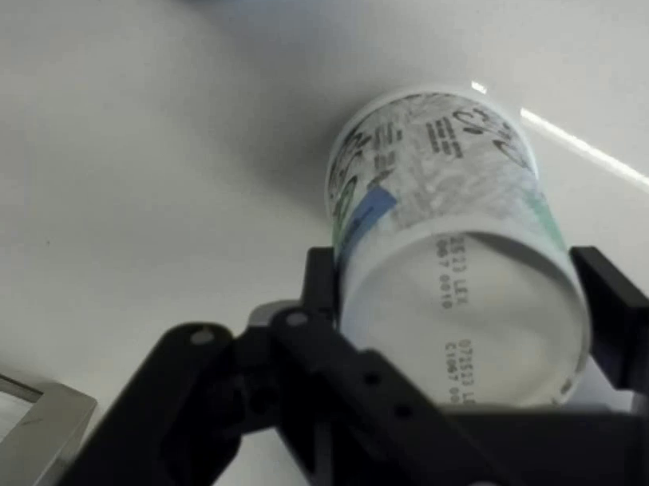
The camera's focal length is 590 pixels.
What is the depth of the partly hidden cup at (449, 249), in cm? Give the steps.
Physical size ≈ 5.6 cm
Opposite edges: (337, 262), (560, 237)
Size in pixels = √((560 - 337)² + (262 - 237)²) = 224 px
Distance = focal length · physical size / size in pixels = 590 · 5.6 / 224 = 14.8 cm
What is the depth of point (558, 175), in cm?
25.2
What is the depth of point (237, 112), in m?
0.250
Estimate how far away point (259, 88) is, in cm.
24.6
